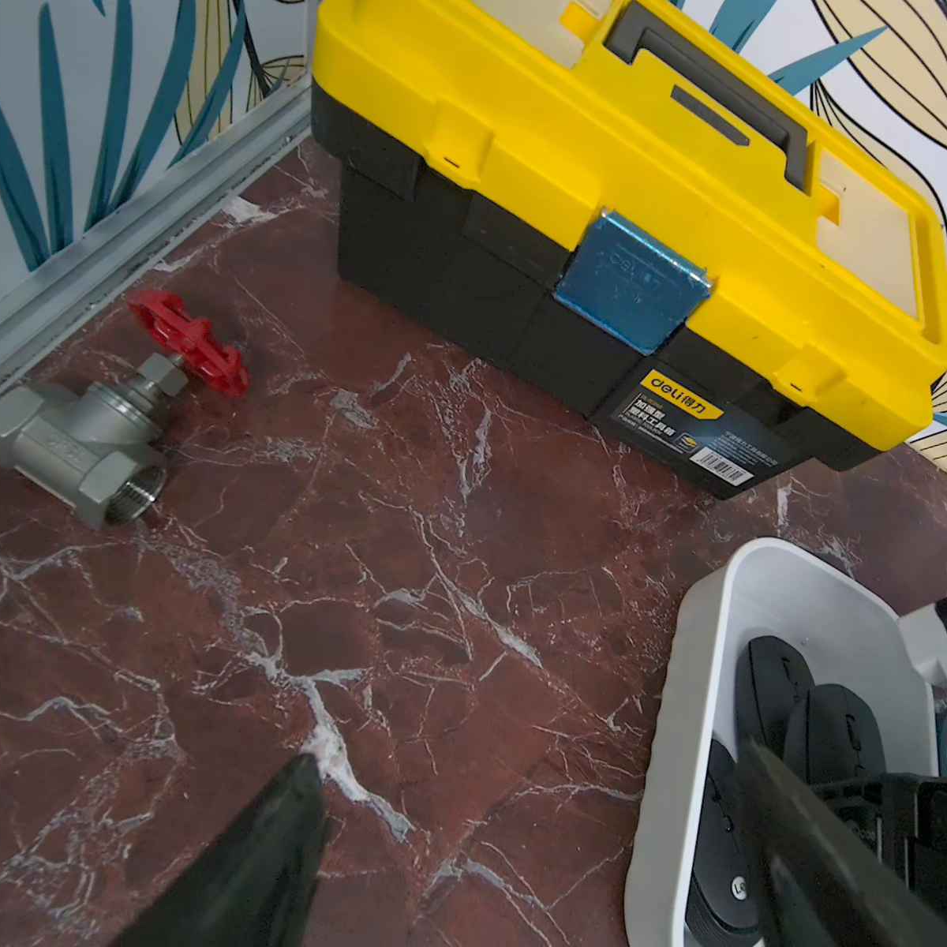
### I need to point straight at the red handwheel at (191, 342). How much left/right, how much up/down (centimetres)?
left 16.3, up 2.5

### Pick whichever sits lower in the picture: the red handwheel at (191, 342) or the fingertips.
the fingertips

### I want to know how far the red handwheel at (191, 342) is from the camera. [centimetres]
25.7

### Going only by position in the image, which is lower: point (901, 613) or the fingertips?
the fingertips

